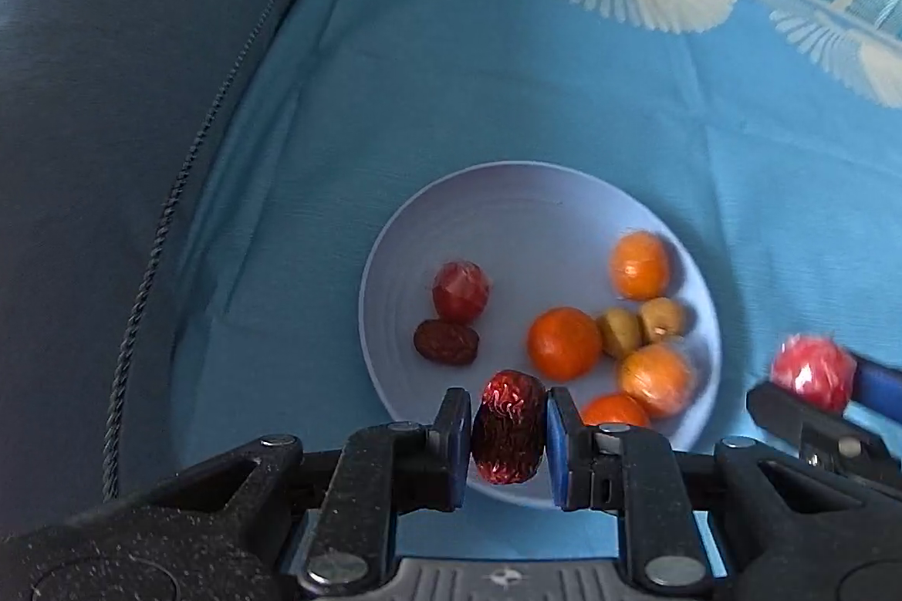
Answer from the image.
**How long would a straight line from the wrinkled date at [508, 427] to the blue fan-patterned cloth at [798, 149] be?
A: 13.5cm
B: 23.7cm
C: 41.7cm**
C

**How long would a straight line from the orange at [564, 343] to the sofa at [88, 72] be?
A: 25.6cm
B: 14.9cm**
A

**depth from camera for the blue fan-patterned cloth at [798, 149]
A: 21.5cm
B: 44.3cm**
B

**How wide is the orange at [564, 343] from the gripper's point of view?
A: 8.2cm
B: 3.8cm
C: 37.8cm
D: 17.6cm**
B

